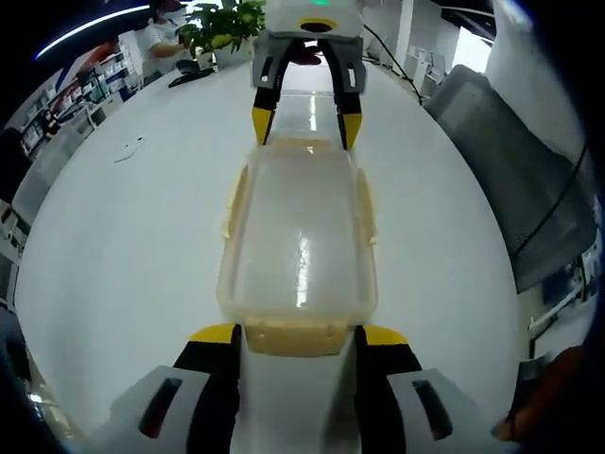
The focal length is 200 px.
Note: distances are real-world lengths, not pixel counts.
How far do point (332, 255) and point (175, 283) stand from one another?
0.416ft

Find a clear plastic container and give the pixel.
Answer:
(298, 236)

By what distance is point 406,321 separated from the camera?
122 mm

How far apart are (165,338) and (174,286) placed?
0.044m

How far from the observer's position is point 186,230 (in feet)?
0.524

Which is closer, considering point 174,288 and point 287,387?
point 287,387

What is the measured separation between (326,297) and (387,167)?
158 mm

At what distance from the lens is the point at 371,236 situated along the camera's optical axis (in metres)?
0.151

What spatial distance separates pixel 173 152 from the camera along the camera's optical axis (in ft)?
0.724

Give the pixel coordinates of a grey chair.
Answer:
(529, 189)

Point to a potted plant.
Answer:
(222,24)

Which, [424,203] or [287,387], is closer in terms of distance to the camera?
[287,387]

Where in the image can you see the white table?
(124,255)

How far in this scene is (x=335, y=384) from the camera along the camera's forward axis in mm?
102

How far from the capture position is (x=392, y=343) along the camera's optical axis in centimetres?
7.8

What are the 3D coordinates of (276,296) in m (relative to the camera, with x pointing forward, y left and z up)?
(0.133, 0.016, -0.042)

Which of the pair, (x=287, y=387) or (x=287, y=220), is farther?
(x=287, y=220)

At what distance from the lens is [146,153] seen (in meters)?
0.230

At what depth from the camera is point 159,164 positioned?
0.211 m

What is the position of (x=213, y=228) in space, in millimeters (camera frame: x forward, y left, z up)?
(160, 73, 6)

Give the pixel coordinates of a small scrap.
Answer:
(129, 155)

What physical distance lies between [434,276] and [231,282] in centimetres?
16.4

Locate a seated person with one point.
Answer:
[161,33]
